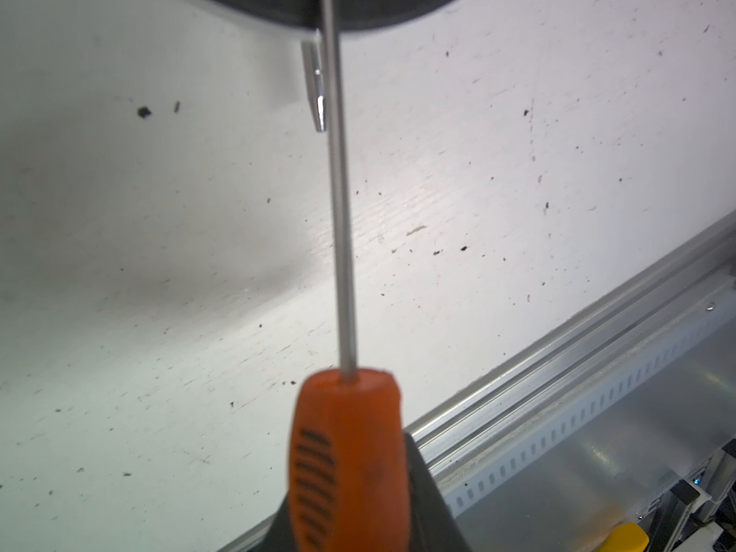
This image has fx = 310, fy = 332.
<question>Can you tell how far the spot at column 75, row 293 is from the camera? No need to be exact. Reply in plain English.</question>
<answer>Estimated at 10 cm.</answer>
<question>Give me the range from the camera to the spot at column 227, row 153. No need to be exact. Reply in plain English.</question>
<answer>About 10 cm from the camera.</answer>
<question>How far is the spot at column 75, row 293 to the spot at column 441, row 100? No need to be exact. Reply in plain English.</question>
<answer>Roughly 15 cm in a straight line.</answer>
